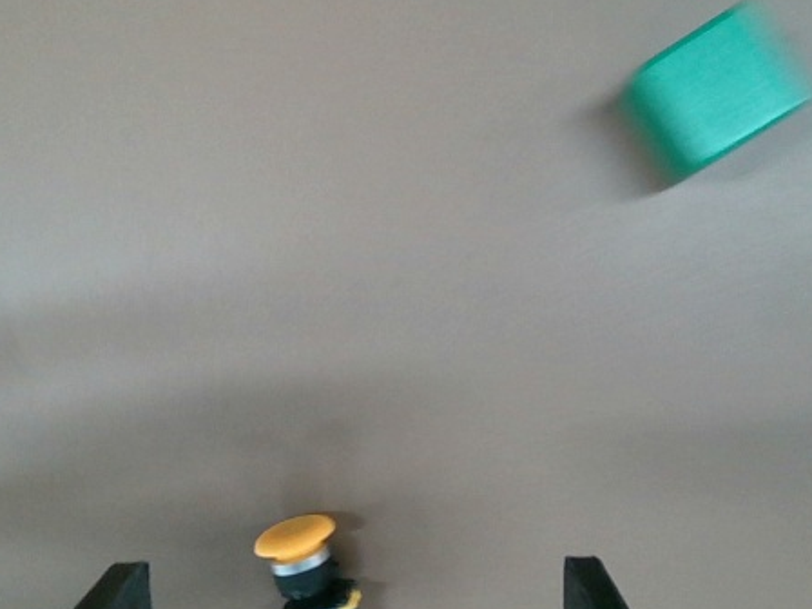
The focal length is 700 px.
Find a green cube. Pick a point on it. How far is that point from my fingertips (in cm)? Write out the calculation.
Where the fingertips would meet: at (358, 571), depth: about 16.4 cm
Green cube: at (724, 82), depth: about 27.8 cm
Ahead = object depth - fingertip depth = 27.8 - 16.4 = 11.4 cm
Right of the fingertips: about 13.8 cm
Down from the fingertips: about -15.3 cm
Straight-line distance = sqrt(ahead^2 + right^2 + down^2) = sqrt(11.4^2 + 13.8^2 + (-15.3)^2) = 23.5 cm
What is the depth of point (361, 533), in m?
0.355
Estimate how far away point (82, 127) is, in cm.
36.9
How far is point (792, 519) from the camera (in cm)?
32.4
